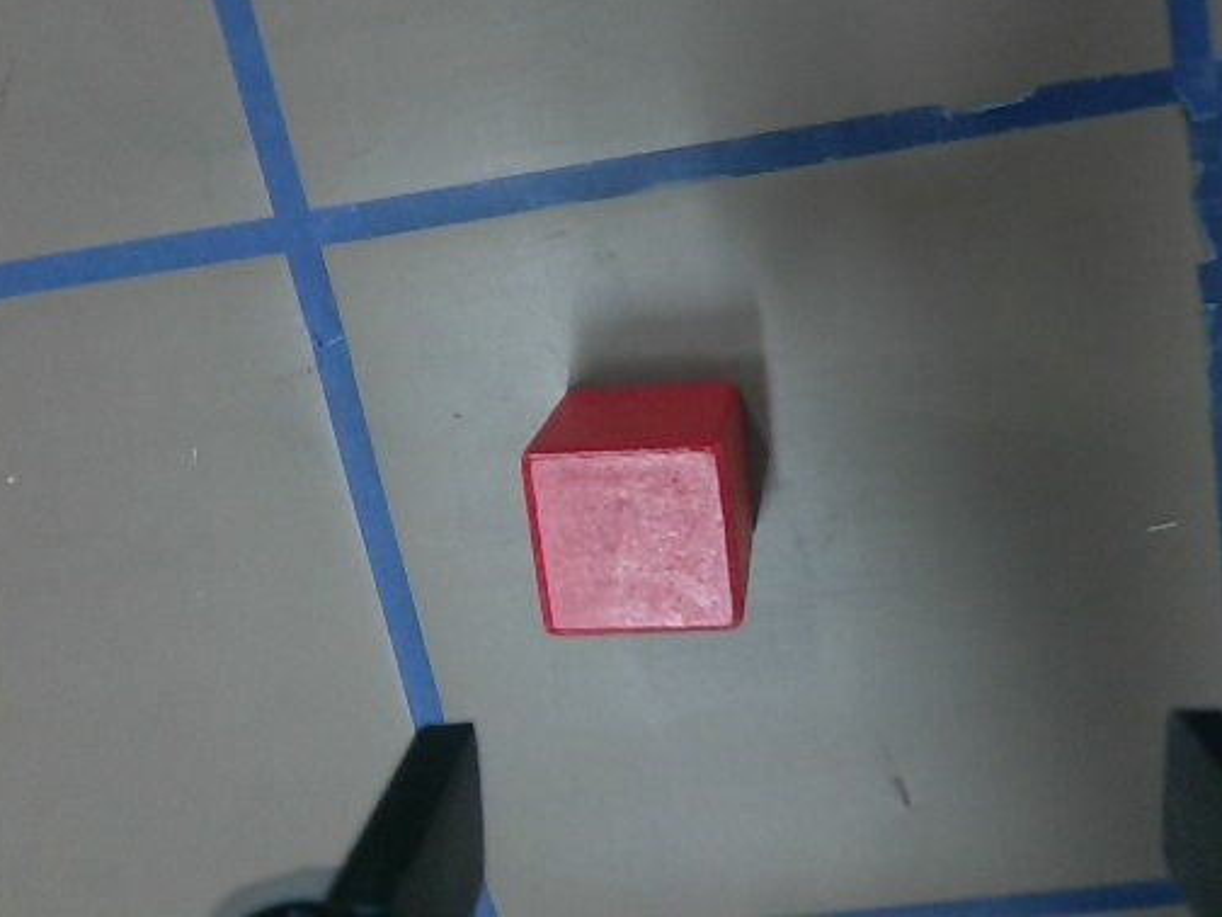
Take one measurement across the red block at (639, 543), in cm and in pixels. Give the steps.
True span ≈ 6.2 cm
Edge pixels: (632, 389), (644, 628)
Span in the image = sqrt((644 - 632)^2 + (628 - 389)^2) = 239 px
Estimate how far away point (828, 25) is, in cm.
28.0
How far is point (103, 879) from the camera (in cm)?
36.4
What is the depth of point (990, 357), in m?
0.299
